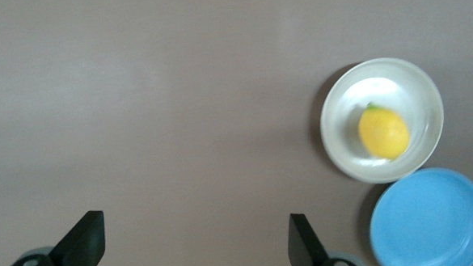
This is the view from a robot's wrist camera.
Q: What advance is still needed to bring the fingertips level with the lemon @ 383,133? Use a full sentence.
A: The approach-axis offset between the TCP and the lemon @ 383,133 is 297 millimeters.
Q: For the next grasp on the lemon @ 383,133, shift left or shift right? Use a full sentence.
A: Aligning the TCP with the lemon @ 383,133 requires a shift to the right.
